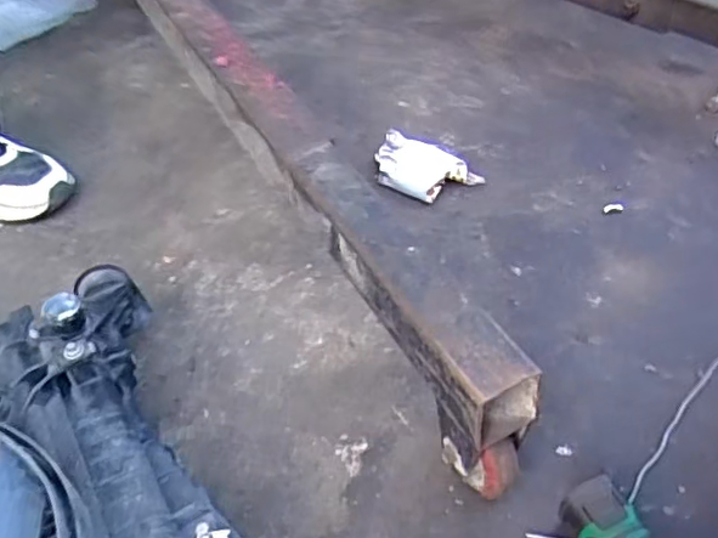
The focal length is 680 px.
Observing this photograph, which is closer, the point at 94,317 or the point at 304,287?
the point at 94,317

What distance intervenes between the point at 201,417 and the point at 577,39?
102.1cm

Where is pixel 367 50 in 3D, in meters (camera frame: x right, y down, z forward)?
(0.018, -0.431, 1.324)

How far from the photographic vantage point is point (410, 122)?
1.137m

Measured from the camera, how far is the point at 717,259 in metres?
0.846

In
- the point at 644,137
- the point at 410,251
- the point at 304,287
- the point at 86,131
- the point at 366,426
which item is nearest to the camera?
the point at 410,251

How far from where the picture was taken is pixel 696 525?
0.591m

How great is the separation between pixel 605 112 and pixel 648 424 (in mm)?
646

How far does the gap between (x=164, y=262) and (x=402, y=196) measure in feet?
1.105

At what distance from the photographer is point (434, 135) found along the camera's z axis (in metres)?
1.108

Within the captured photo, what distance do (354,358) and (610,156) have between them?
554mm

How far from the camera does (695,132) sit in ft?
3.440

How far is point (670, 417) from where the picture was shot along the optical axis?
66.7 centimetres

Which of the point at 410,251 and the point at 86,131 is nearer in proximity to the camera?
the point at 410,251

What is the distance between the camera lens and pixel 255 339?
79.4cm

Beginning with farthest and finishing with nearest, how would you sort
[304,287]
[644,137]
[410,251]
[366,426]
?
1. [644,137]
2. [304,287]
3. [366,426]
4. [410,251]

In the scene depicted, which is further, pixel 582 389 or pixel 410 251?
pixel 582 389

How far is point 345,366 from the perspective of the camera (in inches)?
29.92

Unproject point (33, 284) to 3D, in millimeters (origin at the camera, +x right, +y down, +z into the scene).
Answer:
(-417, 19, 905)

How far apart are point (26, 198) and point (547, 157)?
765 mm

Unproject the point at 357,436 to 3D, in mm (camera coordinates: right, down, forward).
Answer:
(0, 167, 687)

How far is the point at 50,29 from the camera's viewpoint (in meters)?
1.563

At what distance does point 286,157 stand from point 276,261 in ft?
0.568
